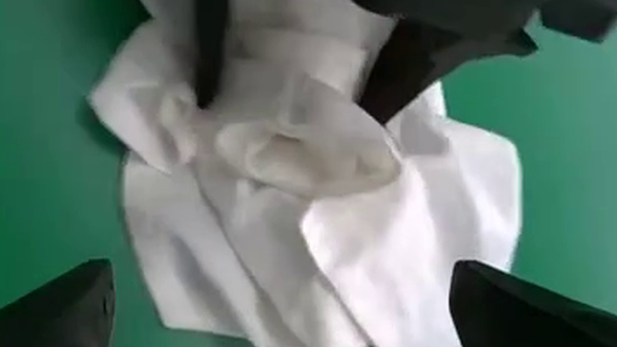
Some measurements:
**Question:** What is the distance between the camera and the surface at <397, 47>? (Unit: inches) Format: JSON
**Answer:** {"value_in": 9.0}

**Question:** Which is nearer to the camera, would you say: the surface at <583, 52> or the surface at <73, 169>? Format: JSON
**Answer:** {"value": "surface at <73, 169>"}

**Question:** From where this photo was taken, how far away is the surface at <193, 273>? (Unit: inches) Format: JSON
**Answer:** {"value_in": 8.8}

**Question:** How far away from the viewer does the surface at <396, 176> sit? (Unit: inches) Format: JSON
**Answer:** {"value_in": 8.7}

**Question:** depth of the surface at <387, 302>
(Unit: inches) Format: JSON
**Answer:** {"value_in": 9.1}

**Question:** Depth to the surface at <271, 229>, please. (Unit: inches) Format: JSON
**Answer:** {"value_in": 8.8}

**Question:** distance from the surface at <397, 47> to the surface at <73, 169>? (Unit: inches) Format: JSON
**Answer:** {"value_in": 5.4}

